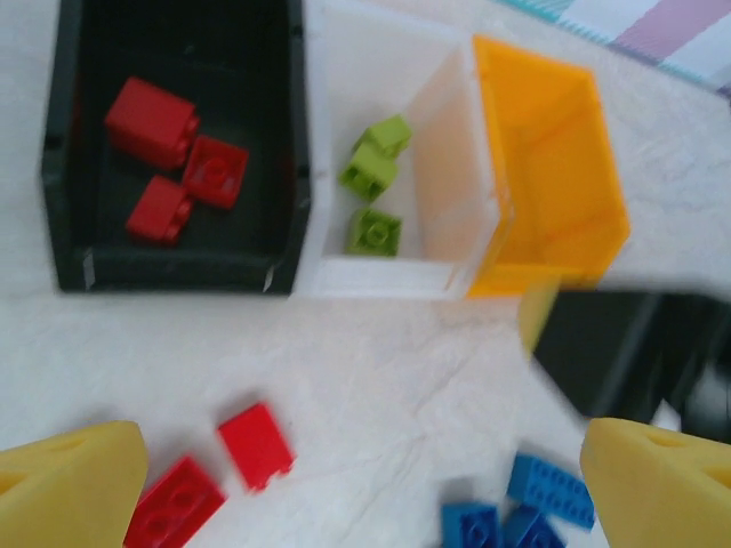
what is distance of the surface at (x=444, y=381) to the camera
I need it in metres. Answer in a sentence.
The surface at (x=444, y=381) sits 0.325 metres from the camera.
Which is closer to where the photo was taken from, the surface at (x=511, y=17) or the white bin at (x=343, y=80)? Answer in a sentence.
The surface at (x=511, y=17) and the white bin at (x=343, y=80) differ in depth, and the closer of them is the white bin at (x=343, y=80).
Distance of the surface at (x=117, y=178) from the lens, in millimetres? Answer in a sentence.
In camera coordinates, the surface at (x=117, y=178) has a depth of 269 millimetres.
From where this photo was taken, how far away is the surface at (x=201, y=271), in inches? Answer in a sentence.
In this image, the depth of the surface at (x=201, y=271) is roughly 9.5 inches.
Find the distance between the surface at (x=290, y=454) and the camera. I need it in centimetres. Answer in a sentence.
The estimated depth of the surface at (x=290, y=454) from the camera is 25.8 centimetres.
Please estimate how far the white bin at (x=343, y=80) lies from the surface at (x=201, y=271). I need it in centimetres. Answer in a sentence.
The segment joining the white bin at (x=343, y=80) and the surface at (x=201, y=271) has a length of 17.7 centimetres.
